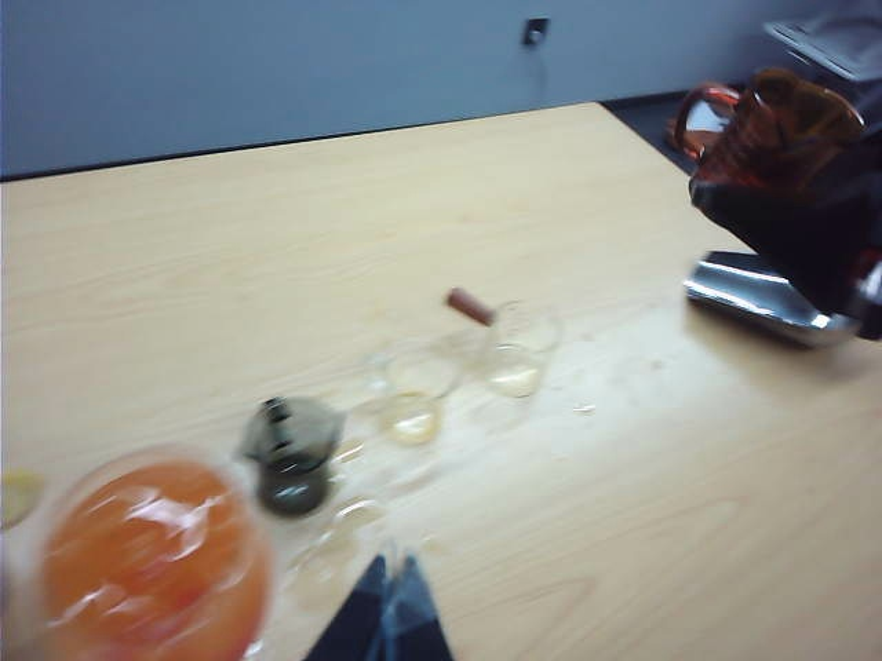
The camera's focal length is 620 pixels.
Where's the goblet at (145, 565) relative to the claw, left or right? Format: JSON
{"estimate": "left"}
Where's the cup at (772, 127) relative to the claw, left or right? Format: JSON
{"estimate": "right"}
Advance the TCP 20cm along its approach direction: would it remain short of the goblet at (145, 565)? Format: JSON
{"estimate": false}
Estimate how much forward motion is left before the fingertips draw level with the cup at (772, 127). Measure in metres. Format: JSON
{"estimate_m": 0.23}
